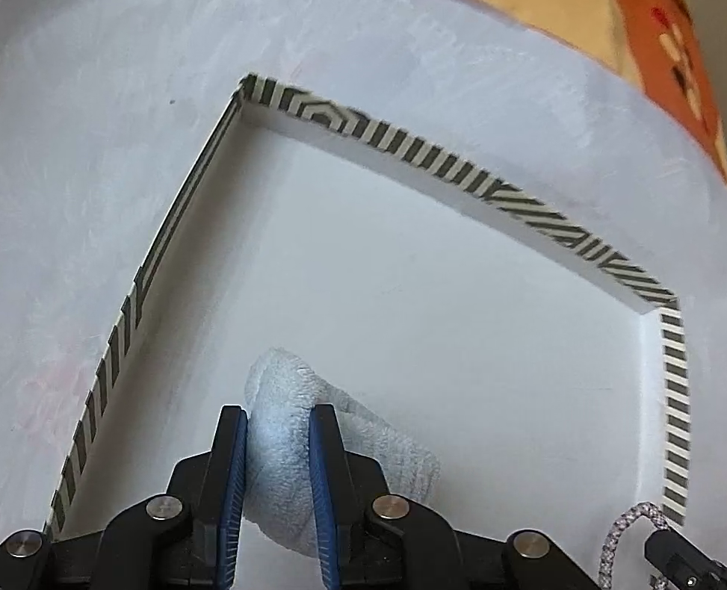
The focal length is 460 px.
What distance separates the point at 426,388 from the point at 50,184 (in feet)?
0.682

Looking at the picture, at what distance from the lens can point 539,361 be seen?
253mm

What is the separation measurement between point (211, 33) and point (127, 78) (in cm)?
5.6

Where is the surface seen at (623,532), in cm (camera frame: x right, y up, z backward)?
(17.9, -15.1, -23.8)

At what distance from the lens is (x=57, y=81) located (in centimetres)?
19.6

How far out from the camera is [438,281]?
0.243 m

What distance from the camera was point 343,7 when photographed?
0.819ft

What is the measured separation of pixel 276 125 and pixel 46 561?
226 mm

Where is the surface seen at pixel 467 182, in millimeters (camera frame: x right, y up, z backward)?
(60, 62, -249)

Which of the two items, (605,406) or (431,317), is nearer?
(431,317)

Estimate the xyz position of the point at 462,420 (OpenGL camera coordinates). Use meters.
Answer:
(0.051, -0.061, -0.219)

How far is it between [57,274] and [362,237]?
0.486ft

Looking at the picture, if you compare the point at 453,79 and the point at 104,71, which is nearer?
the point at 104,71

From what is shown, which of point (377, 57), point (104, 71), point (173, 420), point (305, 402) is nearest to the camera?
point (305, 402)

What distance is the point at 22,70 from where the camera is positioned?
0.188 metres

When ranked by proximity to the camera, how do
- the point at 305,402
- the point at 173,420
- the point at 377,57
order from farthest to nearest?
the point at 377,57
the point at 173,420
the point at 305,402

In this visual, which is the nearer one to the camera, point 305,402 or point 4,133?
point 305,402

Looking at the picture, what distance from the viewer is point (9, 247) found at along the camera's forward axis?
0.160 m

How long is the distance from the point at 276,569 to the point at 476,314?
161 mm

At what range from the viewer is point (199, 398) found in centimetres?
17.4

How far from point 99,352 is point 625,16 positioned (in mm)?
546

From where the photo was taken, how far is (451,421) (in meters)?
0.216

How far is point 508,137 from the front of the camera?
0.280 metres
